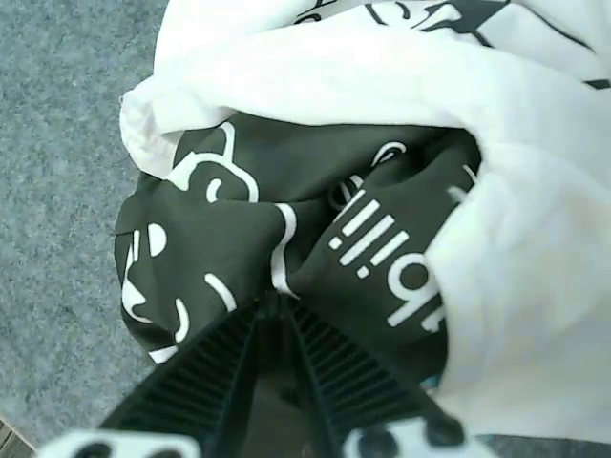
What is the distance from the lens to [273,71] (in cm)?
13.4

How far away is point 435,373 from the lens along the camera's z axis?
0.124m

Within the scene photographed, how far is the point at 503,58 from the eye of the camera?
0.400ft

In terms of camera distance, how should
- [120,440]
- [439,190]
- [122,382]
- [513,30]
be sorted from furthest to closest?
[122,382] > [513,30] > [439,190] > [120,440]

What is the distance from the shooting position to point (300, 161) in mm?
130

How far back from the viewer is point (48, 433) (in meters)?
0.239

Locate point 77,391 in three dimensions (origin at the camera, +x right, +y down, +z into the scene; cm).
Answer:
(-12.4, 8.8, 23.6)

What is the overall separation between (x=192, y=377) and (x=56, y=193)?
7.48 inches

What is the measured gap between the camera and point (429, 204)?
0.372ft

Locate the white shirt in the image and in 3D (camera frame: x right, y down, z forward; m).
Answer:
[382, 67], at (0.022, -0.047, 0.125)

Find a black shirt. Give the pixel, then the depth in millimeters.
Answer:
[221, 239], 113 millimeters

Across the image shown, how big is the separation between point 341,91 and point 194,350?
0.083 meters

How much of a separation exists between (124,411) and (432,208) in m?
0.084

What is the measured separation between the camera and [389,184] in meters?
0.120

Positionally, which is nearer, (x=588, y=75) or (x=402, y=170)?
(x=402, y=170)

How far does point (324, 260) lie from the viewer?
0.118m

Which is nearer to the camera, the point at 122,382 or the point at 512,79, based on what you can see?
the point at 512,79

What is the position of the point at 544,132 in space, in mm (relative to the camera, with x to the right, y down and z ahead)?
(64, -26, 116)

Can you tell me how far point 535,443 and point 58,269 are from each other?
0.257 meters
